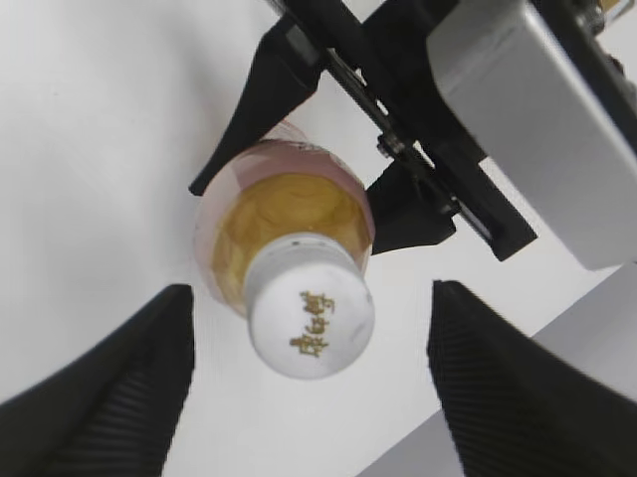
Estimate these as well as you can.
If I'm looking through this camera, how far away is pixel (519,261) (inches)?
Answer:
approximately 21.4 inches
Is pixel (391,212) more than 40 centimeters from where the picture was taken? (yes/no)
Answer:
no
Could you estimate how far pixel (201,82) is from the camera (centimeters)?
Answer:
approximately 32.2 centimeters
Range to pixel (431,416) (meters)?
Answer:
approximately 0.534 meters
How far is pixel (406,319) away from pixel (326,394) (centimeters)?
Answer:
approximately 10.6 centimeters
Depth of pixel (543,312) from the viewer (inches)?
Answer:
approximately 23.4 inches
